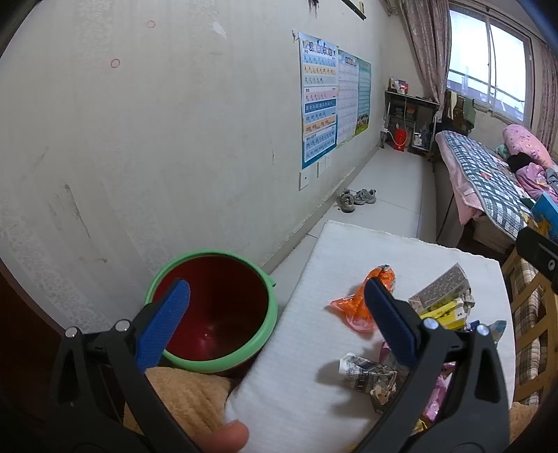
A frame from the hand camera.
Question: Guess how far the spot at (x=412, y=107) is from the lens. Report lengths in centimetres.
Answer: ~204 cm

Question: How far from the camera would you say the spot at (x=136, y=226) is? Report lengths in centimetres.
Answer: ~40 cm

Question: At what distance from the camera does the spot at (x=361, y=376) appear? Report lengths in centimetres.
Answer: ~21 cm

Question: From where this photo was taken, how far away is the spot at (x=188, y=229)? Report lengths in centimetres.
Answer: ~53 cm

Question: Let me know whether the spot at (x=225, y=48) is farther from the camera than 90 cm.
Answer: no

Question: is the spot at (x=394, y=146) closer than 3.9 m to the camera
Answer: yes

